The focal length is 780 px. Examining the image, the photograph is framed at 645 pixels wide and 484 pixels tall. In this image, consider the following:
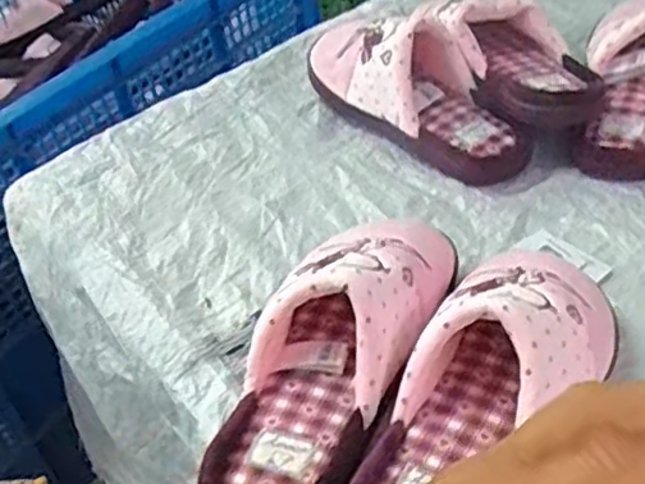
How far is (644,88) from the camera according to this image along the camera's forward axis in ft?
2.125

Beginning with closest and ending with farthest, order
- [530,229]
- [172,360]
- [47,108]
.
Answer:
[172,360]
[530,229]
[47,108]

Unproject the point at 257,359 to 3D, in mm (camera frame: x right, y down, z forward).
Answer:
(-37, 68, 446)

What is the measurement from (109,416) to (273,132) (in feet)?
0.914

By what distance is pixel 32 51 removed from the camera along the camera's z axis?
125.7cm

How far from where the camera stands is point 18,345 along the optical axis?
2.720 ft

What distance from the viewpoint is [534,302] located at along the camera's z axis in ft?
1.375

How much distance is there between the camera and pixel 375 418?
427 mm

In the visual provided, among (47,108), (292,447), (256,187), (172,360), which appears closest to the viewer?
(292,447)

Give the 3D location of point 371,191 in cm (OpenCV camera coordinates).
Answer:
(3.9, -3.9, 62.0)

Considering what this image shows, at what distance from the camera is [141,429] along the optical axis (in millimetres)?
600

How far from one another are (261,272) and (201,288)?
0.044m

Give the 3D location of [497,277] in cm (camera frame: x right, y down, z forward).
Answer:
(10.3, 2.1, 46.5)

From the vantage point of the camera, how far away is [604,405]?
9.69 inches

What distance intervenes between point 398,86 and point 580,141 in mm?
149

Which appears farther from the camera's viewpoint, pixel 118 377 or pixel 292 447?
pixel 118 377

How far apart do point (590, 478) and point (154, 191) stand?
1.549 ft

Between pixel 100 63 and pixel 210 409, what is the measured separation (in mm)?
458

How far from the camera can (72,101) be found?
0.796 meters

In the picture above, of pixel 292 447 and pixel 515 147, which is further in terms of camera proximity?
pixel 515 147

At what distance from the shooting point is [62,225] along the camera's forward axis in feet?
1.999

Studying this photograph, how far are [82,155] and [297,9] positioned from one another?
0.492 m

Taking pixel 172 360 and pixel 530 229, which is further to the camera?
pixel 530 229
